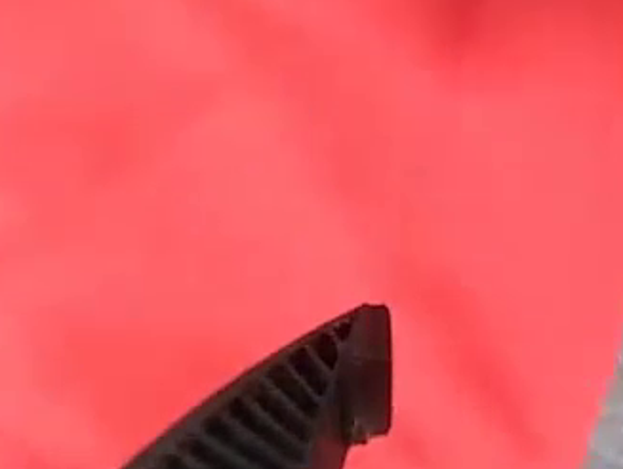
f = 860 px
Question: Tell me which of the point at (513, 121) and the point at (136, 384) sits nearer to the lens.
Answer: the point at (513, 121)

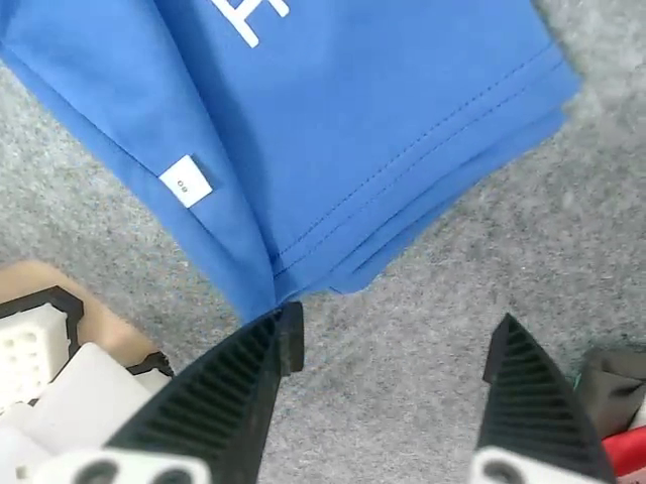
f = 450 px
Question: Tell me which of the point at (573, 119) and the point at (367, 402) sits nearer to the lens.
Answer: the point at (573, 119)

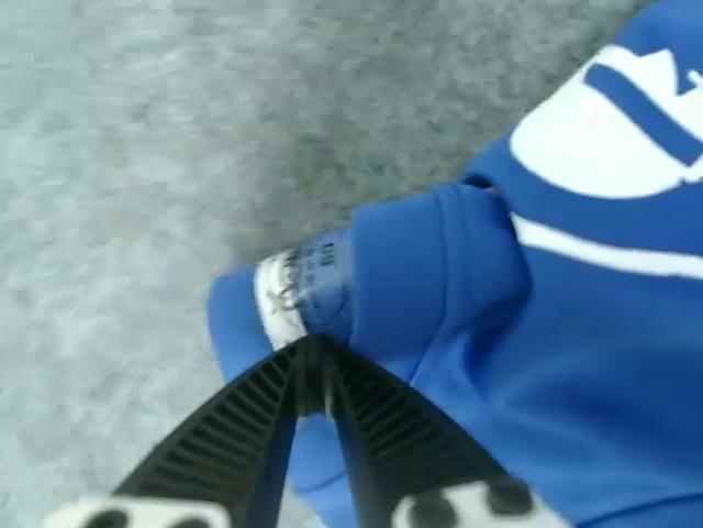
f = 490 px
Question: Tell me which of the point at (180, 406) and the point at (394, 66) sits nearer to the lens.
Answer: the point at (394, 66)

